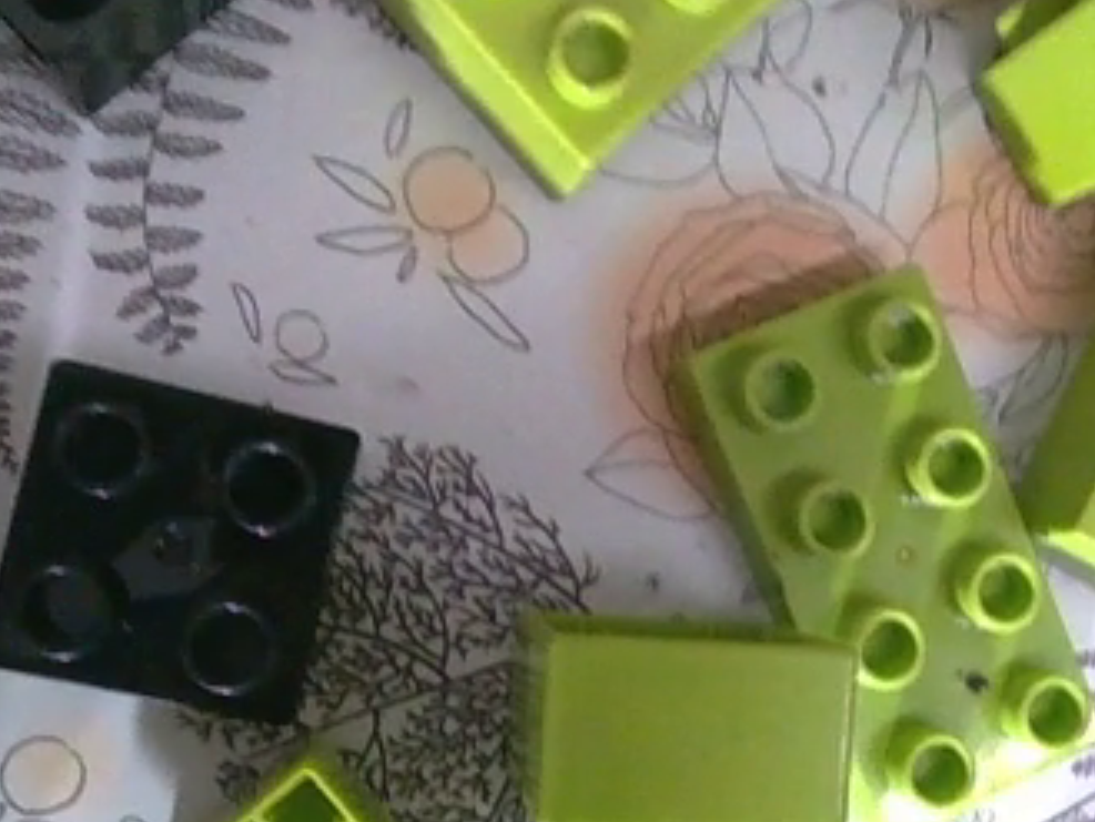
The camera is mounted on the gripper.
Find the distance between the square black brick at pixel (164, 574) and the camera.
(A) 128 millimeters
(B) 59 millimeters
A
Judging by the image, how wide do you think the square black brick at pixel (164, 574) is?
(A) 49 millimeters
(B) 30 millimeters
B
